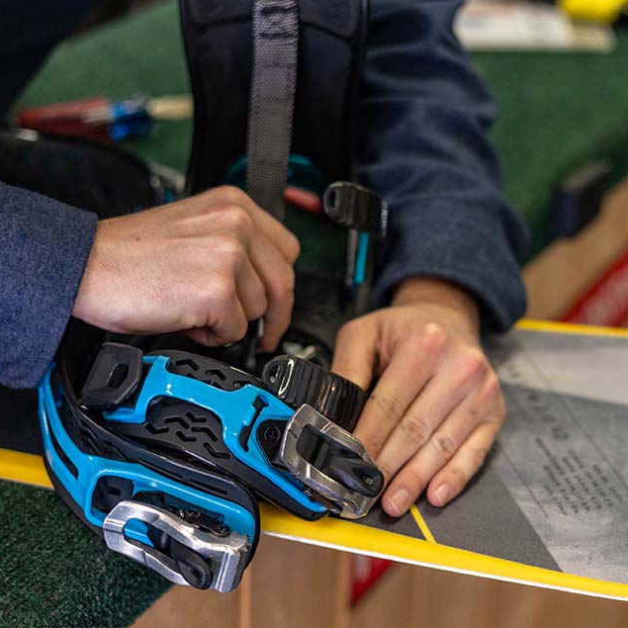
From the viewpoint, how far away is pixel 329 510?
0.55 m

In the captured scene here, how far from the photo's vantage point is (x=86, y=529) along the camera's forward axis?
555 millimetres

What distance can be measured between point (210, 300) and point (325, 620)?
0.30m

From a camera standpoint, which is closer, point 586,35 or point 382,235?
point 382,235

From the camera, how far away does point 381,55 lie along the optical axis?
816mm

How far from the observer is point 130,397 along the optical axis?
0.53 meters

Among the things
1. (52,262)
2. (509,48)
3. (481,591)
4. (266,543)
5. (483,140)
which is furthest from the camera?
(509,48)

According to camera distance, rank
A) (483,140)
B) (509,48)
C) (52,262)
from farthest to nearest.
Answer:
(509,48) > (483,140) > (52,262)

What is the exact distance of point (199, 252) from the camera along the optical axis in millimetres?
568

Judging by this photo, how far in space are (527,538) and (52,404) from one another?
9.9 inches

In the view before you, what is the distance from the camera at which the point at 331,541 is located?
1.80ft

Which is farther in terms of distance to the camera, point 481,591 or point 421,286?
point 481,591

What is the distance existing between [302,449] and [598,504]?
0.58 feet

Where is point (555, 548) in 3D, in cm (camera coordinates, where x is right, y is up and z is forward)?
(12, -12, 55)

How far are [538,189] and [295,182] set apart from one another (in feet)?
0.87

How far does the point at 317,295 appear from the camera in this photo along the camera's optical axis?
0.73 metres

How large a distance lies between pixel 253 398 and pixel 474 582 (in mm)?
492

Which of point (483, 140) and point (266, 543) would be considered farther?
point (483, 140)

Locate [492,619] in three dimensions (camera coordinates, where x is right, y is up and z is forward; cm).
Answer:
(16, -28, 100)

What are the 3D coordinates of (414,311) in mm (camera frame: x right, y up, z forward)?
(61, 2, 665)

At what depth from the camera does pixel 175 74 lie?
1.13 meters

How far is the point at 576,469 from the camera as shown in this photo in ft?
2.04

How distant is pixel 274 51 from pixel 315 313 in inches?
6.6
